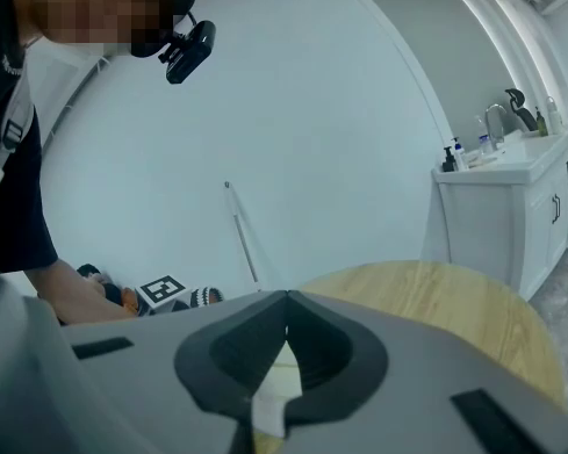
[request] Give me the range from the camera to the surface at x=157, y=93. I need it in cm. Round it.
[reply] 79
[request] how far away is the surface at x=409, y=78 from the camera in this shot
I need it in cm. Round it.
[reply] 61
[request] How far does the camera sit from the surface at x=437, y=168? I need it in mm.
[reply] 687
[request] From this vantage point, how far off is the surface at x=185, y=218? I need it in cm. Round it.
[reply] 93
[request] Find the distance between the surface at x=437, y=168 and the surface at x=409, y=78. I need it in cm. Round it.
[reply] 51
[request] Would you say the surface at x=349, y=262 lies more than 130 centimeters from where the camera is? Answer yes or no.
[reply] No
